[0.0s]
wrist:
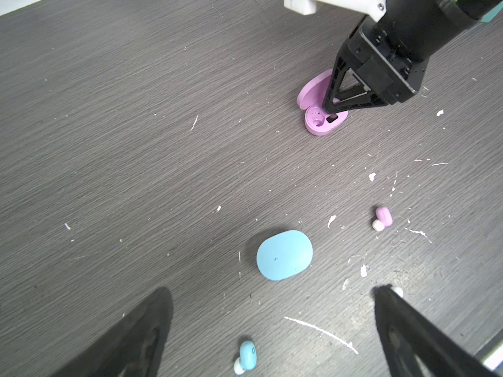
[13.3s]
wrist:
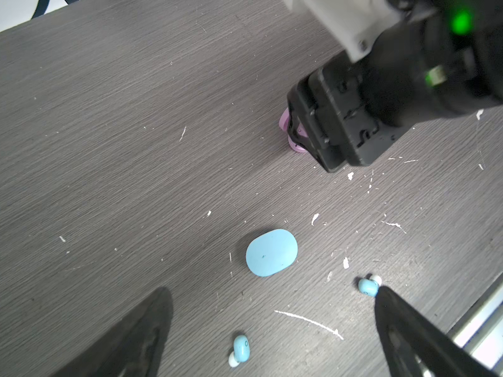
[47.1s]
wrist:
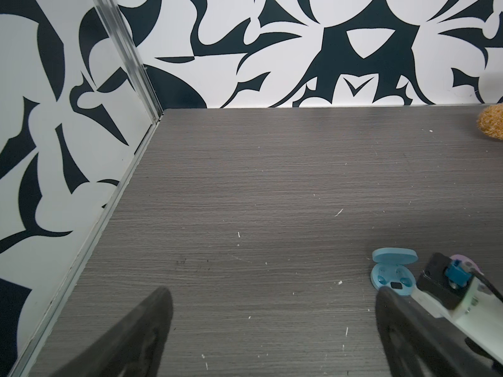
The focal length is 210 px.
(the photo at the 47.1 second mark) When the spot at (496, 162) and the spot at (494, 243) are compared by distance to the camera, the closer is the spot at (494, 243).
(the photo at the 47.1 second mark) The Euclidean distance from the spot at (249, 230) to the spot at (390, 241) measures 24.1cm.
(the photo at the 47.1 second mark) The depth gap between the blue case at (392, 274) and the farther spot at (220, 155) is 21.0cm.
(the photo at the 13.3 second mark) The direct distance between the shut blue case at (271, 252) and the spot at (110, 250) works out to 19.4cm.
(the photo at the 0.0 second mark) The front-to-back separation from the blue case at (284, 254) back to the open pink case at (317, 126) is 4.6cm.
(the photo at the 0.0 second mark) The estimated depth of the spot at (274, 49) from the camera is 31.4cm.
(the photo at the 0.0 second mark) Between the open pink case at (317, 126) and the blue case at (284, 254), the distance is 15.1cm.
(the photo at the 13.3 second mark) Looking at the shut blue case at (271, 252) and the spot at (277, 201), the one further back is the spot at (277, 201).
